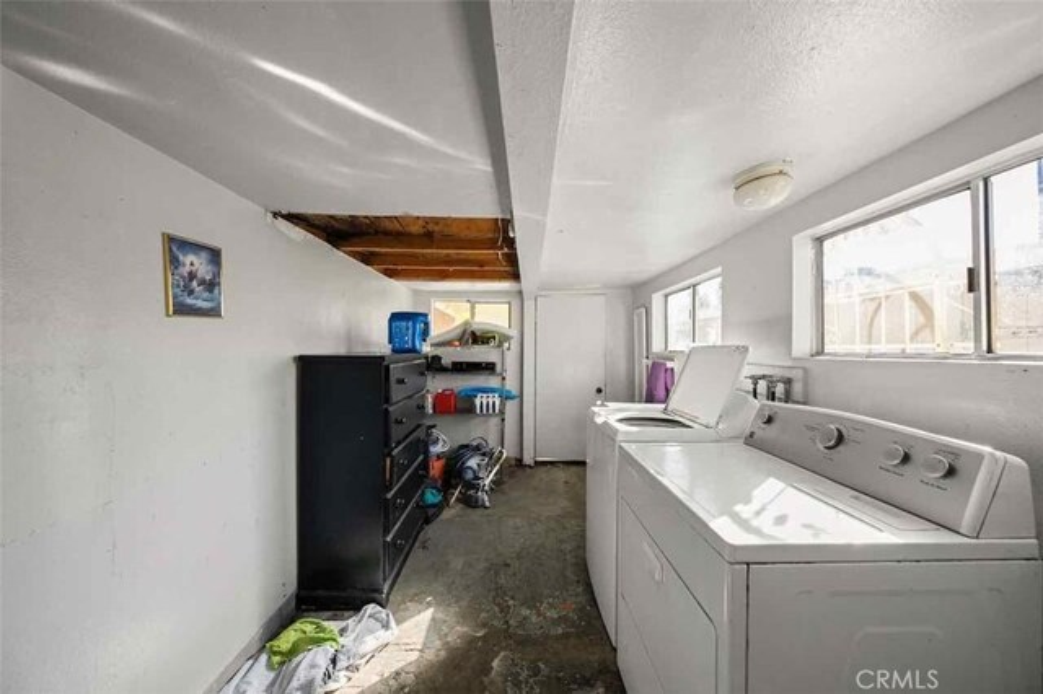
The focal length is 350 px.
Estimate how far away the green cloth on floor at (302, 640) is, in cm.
158.5
